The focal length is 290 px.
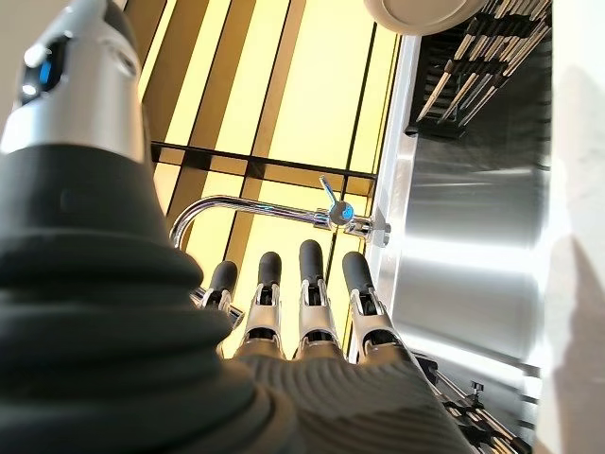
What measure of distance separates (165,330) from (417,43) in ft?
1.993

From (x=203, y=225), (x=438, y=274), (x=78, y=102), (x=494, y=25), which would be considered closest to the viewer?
(x=78, y=102)

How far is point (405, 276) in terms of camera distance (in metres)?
0.430

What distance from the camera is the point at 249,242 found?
2.133ft

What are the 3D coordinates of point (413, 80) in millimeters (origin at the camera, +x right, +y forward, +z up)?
(216, 487, 214)

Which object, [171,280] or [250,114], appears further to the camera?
[250,114]

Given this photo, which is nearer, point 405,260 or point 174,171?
point 405,260

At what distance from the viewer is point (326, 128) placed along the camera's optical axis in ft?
2.225

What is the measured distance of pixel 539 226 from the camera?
0.407m

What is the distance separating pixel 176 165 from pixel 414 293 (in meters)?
0.622

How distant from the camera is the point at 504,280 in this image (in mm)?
402

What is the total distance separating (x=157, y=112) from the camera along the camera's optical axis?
809mm

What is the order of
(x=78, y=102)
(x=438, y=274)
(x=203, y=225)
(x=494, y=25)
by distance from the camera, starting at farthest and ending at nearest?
1. (x=203, y=225)
2. (x=438, y=274)
3. (x=494, y=25)
4. (x=78, y=102)

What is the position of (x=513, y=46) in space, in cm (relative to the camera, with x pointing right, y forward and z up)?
(23.7, 30.5, 16.9)

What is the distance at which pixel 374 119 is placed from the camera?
0.670m

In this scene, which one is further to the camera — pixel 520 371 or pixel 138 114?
pixel 520 371

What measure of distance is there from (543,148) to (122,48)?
545mm

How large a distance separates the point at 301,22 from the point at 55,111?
847 mm

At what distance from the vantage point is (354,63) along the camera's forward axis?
2.334 feet

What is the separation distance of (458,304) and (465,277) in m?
0.037

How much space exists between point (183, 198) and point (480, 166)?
611 mm

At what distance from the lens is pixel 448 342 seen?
0.397 meters

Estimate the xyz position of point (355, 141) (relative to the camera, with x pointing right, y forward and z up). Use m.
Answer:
(0.167, 0.661, 0.158)
